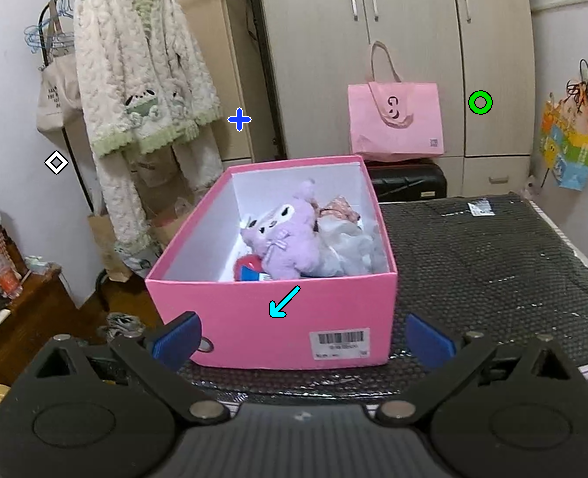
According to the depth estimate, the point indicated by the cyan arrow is 0.25 m from the camera.
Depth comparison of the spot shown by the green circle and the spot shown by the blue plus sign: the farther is the spot shown by the blue plus sign.
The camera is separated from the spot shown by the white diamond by 1.15 m.
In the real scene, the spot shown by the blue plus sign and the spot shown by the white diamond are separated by 0.87 m, point to point.
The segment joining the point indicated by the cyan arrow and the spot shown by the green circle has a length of 1.21 m.
